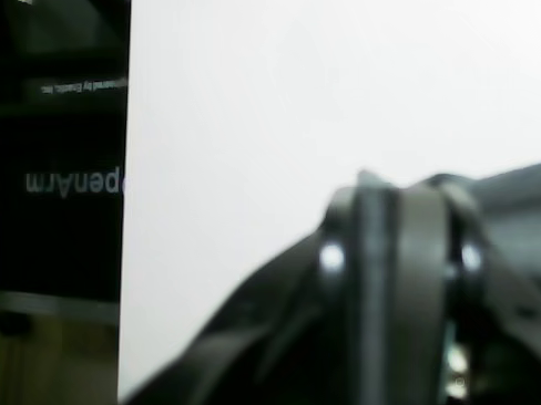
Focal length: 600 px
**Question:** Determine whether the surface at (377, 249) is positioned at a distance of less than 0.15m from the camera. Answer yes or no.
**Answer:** yes

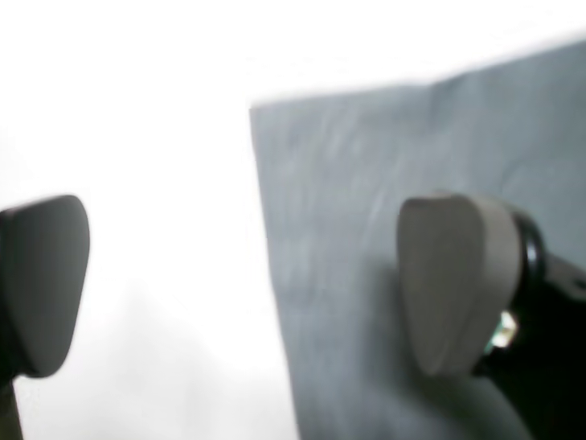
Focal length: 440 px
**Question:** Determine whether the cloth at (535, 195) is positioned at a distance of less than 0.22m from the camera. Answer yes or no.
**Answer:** yes

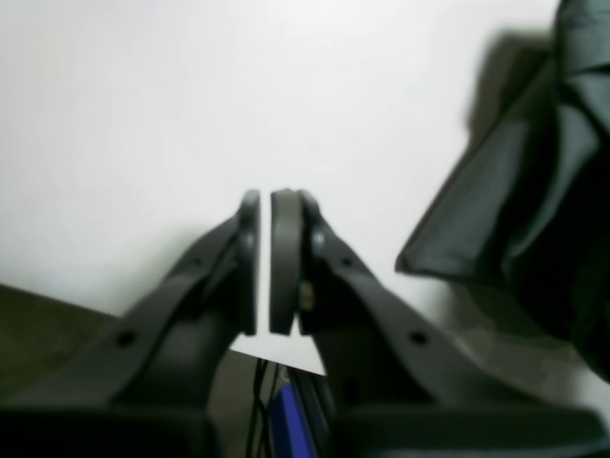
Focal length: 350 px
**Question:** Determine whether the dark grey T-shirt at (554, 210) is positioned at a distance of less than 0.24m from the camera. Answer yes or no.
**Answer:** yes

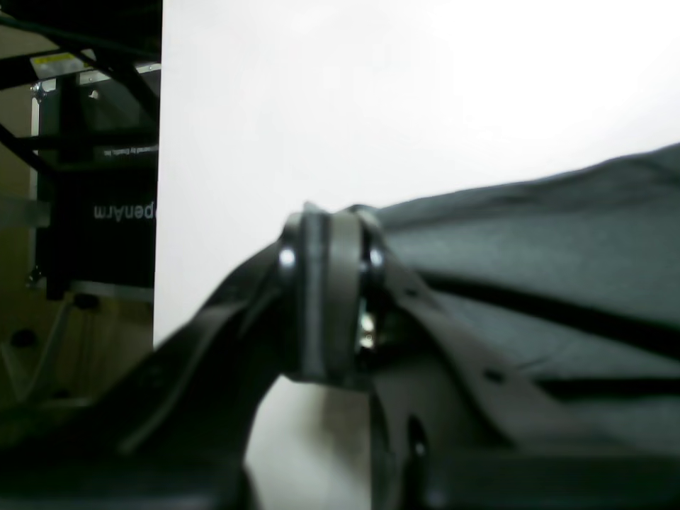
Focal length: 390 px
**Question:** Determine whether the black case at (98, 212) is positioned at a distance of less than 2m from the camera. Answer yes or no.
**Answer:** yes

